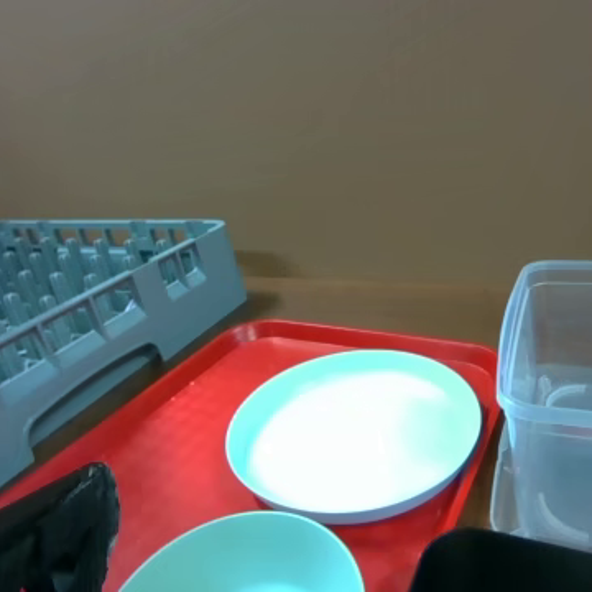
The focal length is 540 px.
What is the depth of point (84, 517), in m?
0.084
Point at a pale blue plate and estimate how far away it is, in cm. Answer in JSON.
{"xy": [351, 441], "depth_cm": 39.0}
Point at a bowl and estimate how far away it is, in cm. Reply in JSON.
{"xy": [255, 551], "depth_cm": 27.7}
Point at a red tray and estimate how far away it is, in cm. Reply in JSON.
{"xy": [157, 441], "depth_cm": 42.1}
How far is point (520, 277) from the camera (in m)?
0.374
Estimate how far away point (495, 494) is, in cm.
32.4
